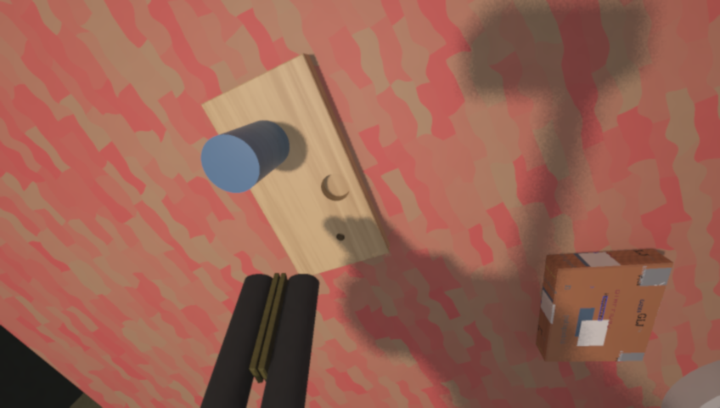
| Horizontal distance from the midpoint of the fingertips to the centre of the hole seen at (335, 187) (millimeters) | 18 |
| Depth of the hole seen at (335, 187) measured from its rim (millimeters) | 7 |
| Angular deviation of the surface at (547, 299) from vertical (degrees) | 0 |
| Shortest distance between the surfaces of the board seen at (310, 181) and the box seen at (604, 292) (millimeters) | 92 |
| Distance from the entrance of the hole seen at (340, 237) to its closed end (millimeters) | 7 |
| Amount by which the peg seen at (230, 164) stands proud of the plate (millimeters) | 38 |
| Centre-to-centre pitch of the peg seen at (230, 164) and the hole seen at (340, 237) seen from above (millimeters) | 65 |
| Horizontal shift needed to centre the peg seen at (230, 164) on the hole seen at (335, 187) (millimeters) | 42 |
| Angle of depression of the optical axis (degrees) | 66 |
